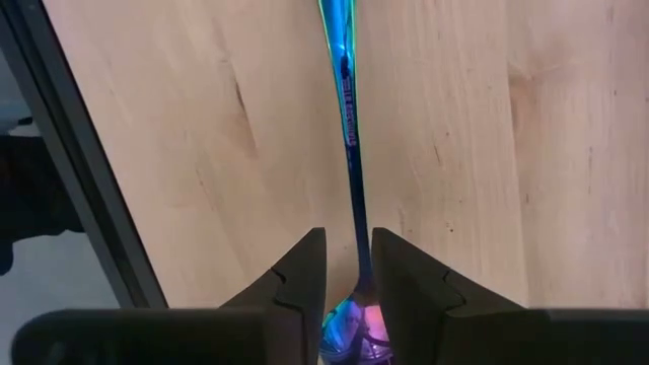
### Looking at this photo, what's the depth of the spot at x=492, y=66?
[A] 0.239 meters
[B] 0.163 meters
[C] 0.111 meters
C

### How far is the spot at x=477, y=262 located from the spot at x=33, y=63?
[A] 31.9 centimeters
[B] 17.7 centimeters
B

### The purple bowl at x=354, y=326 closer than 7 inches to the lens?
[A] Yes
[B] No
A

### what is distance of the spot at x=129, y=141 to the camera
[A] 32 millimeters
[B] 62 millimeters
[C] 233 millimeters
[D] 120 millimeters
D

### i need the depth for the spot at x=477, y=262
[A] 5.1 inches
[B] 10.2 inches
A

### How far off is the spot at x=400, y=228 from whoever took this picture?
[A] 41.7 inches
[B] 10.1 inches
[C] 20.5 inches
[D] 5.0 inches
D

